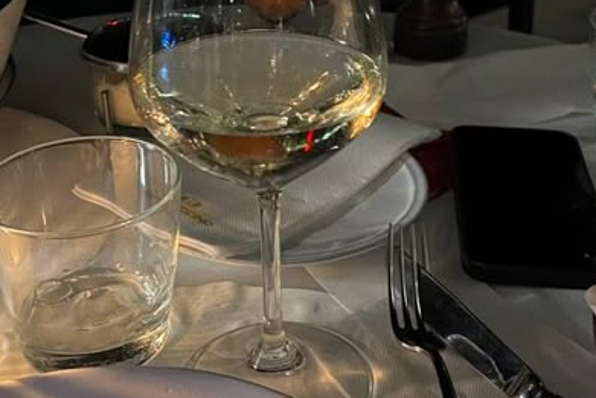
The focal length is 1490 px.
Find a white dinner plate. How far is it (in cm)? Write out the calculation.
Pixel: (349, 221)
Opposite edges: (182, 249), (426, 191)
Size in pixels = sqrt((426 - 182)^2 + (249 - 191)^2) = 251 px
Real size: about 11.8 cm
Depth = focal length * real size / size in pixels = 1490 * 11.8 / 251 = 70.0 cm
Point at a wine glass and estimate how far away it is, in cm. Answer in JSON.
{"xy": [262, 73], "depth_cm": 60.8}
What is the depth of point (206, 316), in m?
0.658
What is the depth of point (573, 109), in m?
0.825
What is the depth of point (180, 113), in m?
0.590
